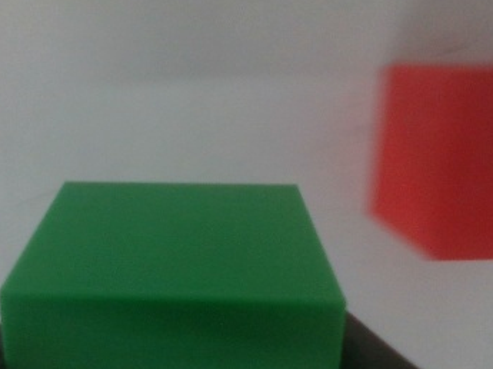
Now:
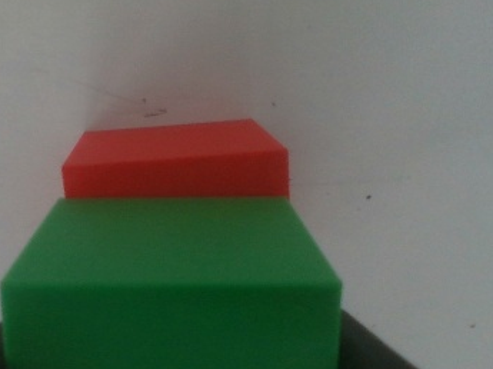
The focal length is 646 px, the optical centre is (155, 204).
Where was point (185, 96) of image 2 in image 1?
[470, 37]
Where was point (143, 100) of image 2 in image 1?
[433, 39]
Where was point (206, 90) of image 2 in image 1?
[489, 33]
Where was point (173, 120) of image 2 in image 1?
[456, 58]
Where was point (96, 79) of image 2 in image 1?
[395, 17]
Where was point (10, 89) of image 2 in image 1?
[319, 22]
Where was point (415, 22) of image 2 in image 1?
out of view
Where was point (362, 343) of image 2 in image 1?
on the gripper
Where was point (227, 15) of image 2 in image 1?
out of view
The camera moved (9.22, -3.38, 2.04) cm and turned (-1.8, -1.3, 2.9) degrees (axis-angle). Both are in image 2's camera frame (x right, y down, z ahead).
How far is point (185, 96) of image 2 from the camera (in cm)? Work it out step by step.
In image 1: (470, 37)
Lens distortion: small
With the camera's turn undone = (470, 37) rotated by (1.8, 1.3, -2.9) degrees = (482, -3)
Disparity in x = 482 - 185 = 297 px
Pixels from centre = 482 - 155 = 327 px
Depth = (focal length * move right - pixels from centre * move ahead) / disparity = (646 * 9.22 - 327 * 2.04) / 297 = (5956.12 - 667.08) / 297 = 5289.04 / 297 = 17.8 cm
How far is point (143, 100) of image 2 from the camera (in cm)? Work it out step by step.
In image 1: (433, 39)
Lens distortion: small
With the camera's turn undone = (433, 39) rotated by (1.8, 1.3, -2.9) degrees = (444, 1)
Disparity in x = 444 - 143 = 301 px
Pixels from centre = 444 - 155 = 289 px
Depth = (focal length * move right - pixels from centre * move ahead) / disparity = (646 * 9.22 - 289 * 2.04) / 301 = (5956.12 - 589.56) / 301 = 5366.56 / 301 = 17.8 cm
